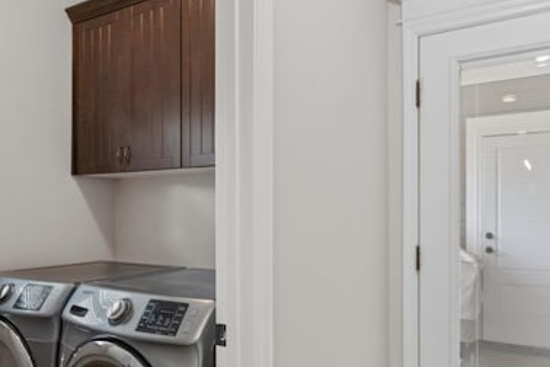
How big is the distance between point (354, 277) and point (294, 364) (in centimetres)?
49

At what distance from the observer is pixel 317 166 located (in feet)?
4.83

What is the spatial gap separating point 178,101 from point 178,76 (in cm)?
12

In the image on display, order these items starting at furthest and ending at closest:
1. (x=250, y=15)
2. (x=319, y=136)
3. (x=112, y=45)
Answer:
(x=112, y=45) → (x=319, y=136) → (x=250, y=15)

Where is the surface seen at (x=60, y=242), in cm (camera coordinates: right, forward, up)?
(-120, 257, -34)

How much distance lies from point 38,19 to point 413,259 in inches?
90.8

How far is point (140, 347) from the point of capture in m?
1.38

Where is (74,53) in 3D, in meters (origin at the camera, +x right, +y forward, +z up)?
(-1.14, 2.70, 0.73)

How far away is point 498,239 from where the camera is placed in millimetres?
1872

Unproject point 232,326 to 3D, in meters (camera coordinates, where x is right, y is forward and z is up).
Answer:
(-0.11, 1.15, -0.37)

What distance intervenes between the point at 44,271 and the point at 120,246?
0.71 meters

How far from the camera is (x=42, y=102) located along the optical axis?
8.40 feet

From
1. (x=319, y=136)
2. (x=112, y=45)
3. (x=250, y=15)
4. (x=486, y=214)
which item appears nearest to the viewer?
(x=250, y=15)

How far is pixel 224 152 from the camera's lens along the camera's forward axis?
3.90 ft

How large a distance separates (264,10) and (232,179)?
0.44 m

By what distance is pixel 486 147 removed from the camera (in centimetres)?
191

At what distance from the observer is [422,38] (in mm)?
2035

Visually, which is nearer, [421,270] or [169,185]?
[421,270]

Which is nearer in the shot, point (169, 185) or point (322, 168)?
point (322, 168)

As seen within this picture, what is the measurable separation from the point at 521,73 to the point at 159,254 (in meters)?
2.03

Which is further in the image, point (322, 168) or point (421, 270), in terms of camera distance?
point (421, 270)

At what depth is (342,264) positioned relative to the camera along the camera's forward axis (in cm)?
161

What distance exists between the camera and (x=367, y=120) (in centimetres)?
187
